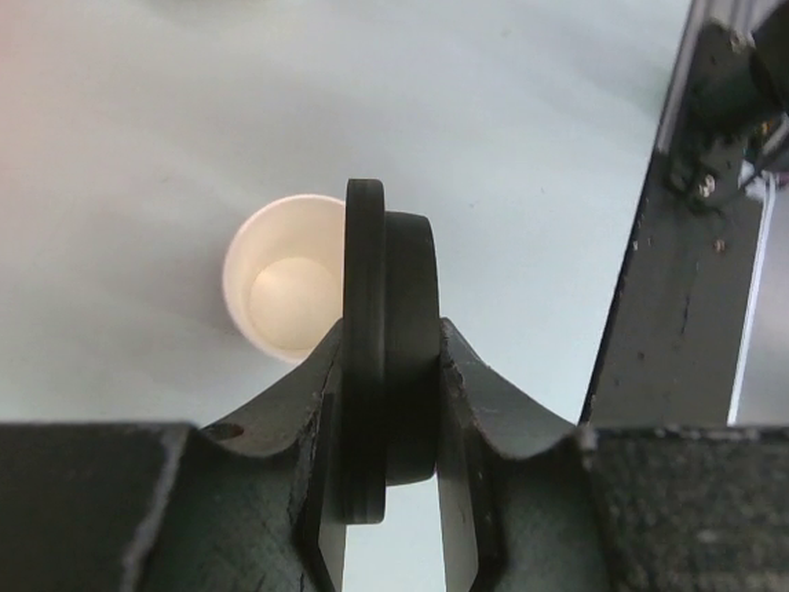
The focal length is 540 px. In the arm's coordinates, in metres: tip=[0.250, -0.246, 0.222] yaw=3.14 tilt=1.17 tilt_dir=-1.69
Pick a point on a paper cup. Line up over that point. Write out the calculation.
Paper cup: at (282, 265)
Spot straight below the gripper: (393, 329)
Gap right in the picture ≈ -0.023 m
Gap up in the picture ≈ 0.073 m
Picture right, in the arm's axes = (cos(yaw), sin(yaw)) = (cos(3.14), sin(3.14)) = (-1.000, 0.002)
Picture up, in the arm's axes = (-sin(yaw), cos(yaw)) = (-0.002, -1.000)
Move = gap right * picture right + gap up * picture up = -0.023 * (-1.000, 0.002) + 0.073 * (-0.002, -1.000) = (0.023, -0.073) m
New position = tip + move = (0.250, -0.246) + (0.023, -0.073) = (0.273, -0.319) m
Length of the move = sqrt(0.023^2 + (-0.073)^2) = 0.077 m
Lined up before moving (within 0.02 m)? 0.077 >= 0.02, so no
